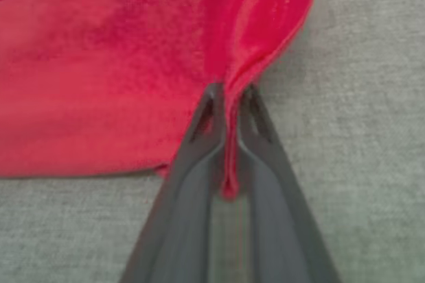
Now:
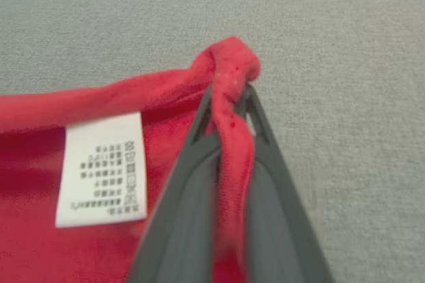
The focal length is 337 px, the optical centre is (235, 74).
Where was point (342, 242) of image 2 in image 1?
[373, 53]
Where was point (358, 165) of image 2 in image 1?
out of view
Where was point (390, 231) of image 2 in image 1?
out of view
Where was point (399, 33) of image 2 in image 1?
out of view
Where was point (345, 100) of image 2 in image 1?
out of view
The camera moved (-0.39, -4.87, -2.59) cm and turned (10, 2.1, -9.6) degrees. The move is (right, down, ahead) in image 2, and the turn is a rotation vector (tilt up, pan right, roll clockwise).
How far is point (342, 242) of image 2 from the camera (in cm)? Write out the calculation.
In image 1: (373, 53)
Lens distortion: small
Corrected for the turn = (373, 53) rotated by (-10, -2.1, 9.6) degrees = (357, 134)
Disparity in y = 134 - 242 = -108 px
Pixels from centre = 134 - 74 = 60 px
Depth = (focal length × move down - pixels from centre × move ahead) / disparity = (337 × (-4.87) - 60 × (-2.59)) / (-108) = (-1641.19 - (-155.4)) / (-108) = -1485.79 / (-108) = 13.8 cm
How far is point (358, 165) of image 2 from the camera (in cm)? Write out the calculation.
In image 1: out of view, so can't triangulate
Depth ≈ 15.9 cm
